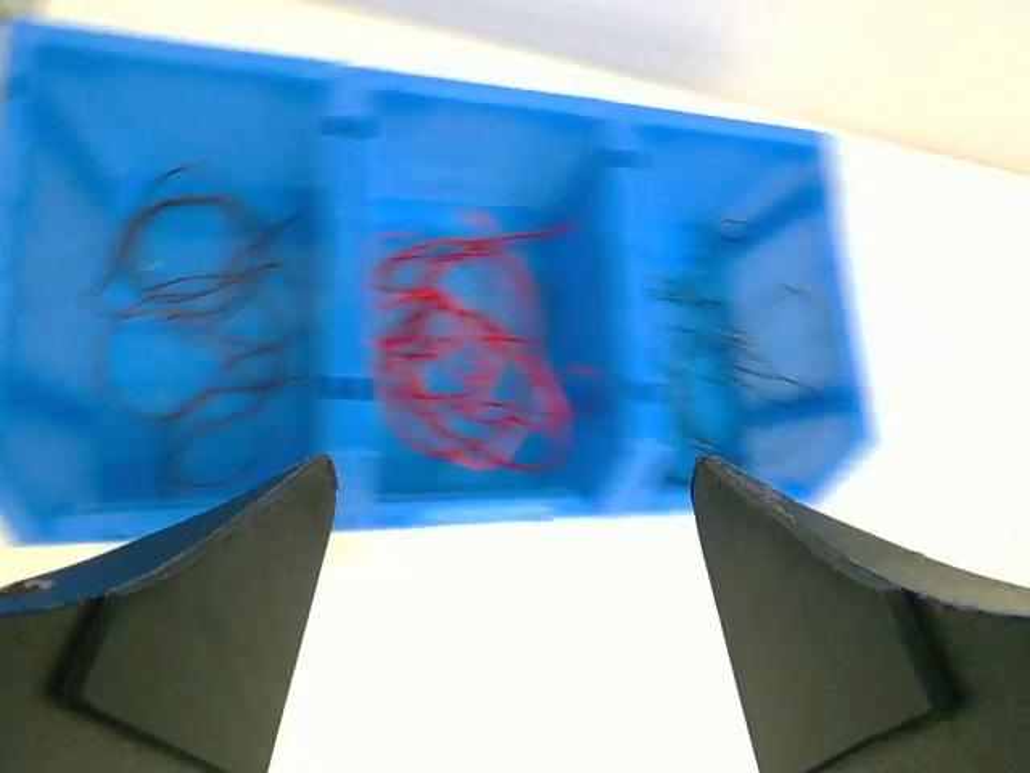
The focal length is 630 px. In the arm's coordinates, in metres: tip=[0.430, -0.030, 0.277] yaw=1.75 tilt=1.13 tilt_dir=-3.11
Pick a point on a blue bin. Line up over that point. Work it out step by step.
Blue bin: pixel (105, 113)
Going straight down, the gripper lands at: (401, 515)
Error right in the picture ≈ -0.167 m
Error up in the picture ≈ 0.208 m
Picture right, in the arm's axes = (cos(yaw), sin(yaw)) = (cos(1.75), sin(1.75)) = (-0.178, 0.984)
Picture up, in the arm's axes = (-sin(yaw), cos(yaw)) = (-0.984, -0.178)
Move = error right × picture right + error up × picture up = -0.167 × (-0.178, 0.984) + 0.208 × (-0.984, -0.178) = (-0.175, -0.201) m
Goal = tip + move = (0.430, -0.030) + (-0.175, -0.201) = (0.255, -0.231) m
Length of the move = √((-0.175)² + (-0.201)²) = 0.267 m
Lined up already (within 0.02 m)? 0.267 ≥ 0.02, so no
